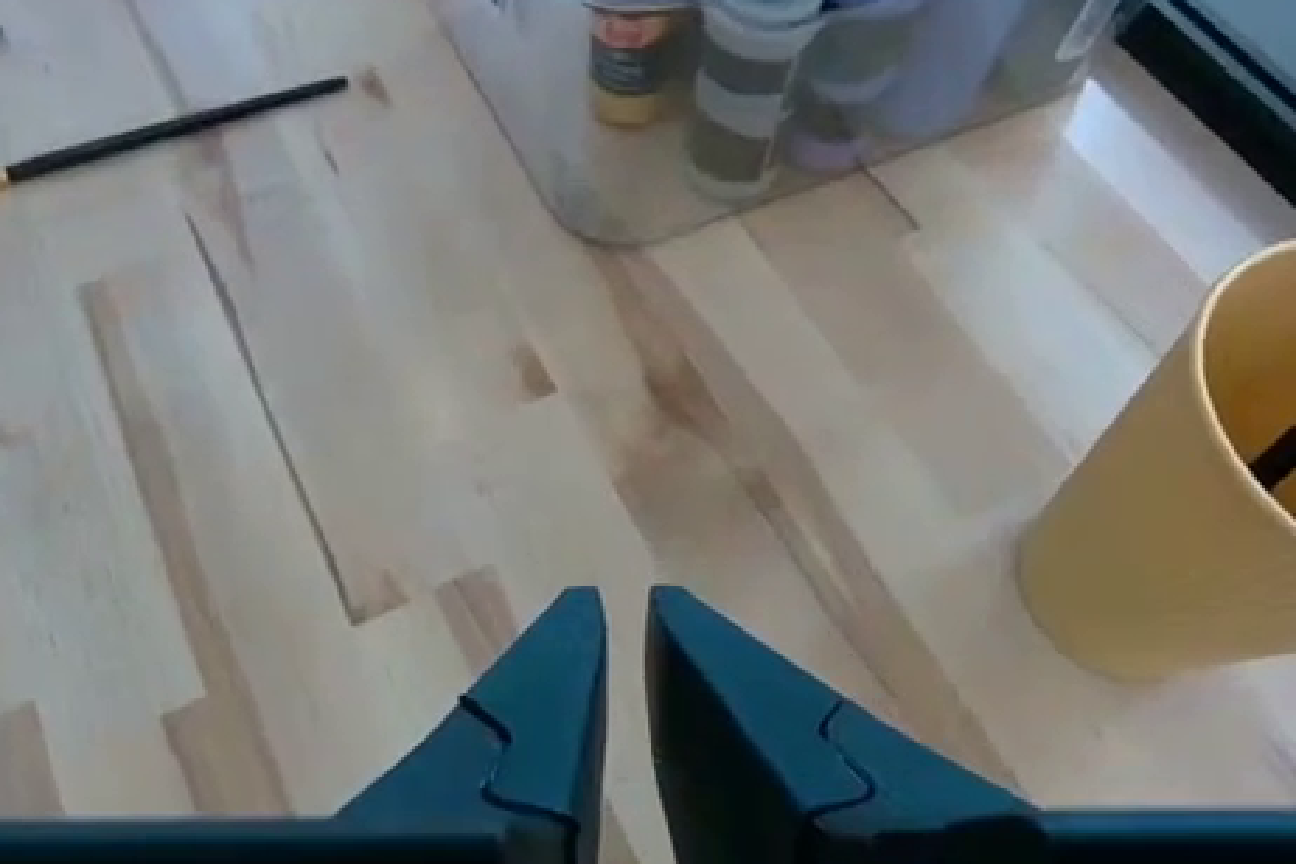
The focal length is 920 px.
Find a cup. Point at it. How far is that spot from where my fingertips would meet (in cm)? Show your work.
Where the fingertips would meet: at (646, 632), depth ~ 10.9 cm
Cup: at (1182, 579), depth ~ 19.6 cm
Forward = object depth - fingertip depth = 19.6 - 10.9 = 8.7 cm
Right of the fingertips ~ 12.4 cm
Down from the fingertips ~ 0.4 cm
Distance = sqrt(forward**2 + right**2 + down**2) = sqrt(8.7**2 + 12.4**2 + 0.4**2) = 15.2 cm
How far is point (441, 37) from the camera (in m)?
0.365
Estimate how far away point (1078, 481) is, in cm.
23.1
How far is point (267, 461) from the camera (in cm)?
28.4
